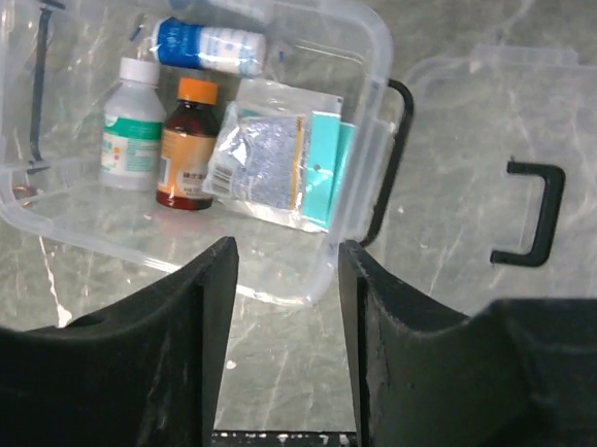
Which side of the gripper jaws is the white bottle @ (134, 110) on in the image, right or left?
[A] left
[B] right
[A] left
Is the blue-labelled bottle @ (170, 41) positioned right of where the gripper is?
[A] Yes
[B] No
[B] No
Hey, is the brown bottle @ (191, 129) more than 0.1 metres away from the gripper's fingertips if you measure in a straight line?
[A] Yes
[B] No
[A] Yes
